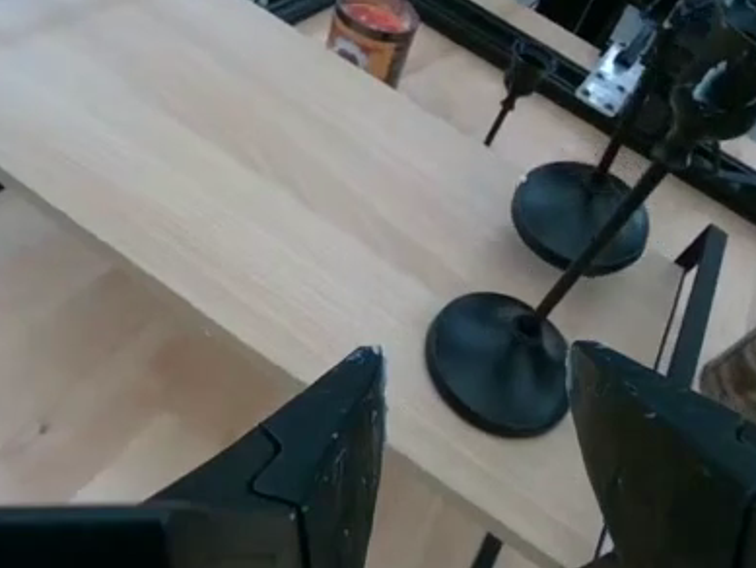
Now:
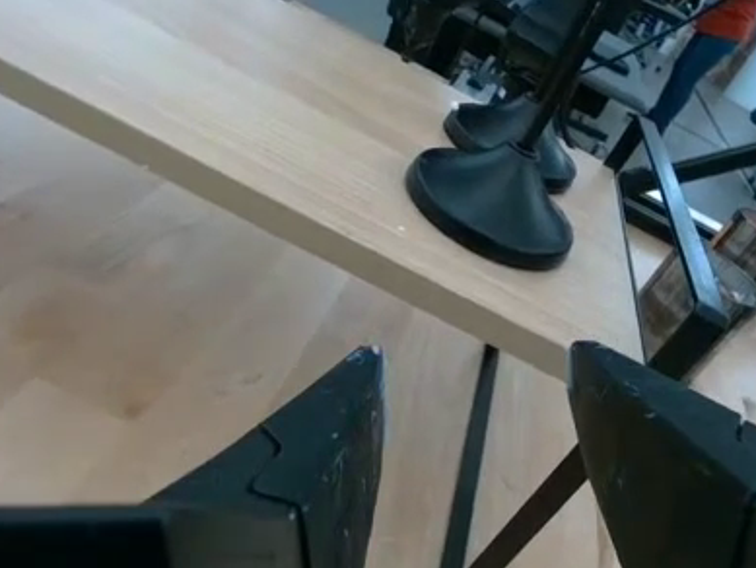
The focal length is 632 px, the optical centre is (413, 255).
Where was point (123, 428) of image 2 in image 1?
hidden
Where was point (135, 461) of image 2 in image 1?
hidden
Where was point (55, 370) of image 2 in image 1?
[178, 404]
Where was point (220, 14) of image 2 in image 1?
[307, 128]
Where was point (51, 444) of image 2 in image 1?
[169, 469]
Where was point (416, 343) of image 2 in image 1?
hidden
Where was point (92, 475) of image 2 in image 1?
hidden
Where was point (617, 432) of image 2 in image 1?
on the gripper
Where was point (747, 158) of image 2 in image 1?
out of view
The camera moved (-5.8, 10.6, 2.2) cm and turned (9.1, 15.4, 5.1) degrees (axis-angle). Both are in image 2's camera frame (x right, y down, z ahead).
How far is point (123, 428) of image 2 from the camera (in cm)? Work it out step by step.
Same point in image 1: hidden, so can't triangulate
Depth ≈ 27.2 cm
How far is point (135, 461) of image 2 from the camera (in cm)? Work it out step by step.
Same point in image 1: hidden, so can't triangulate
Depth ≈ 26.3 cm
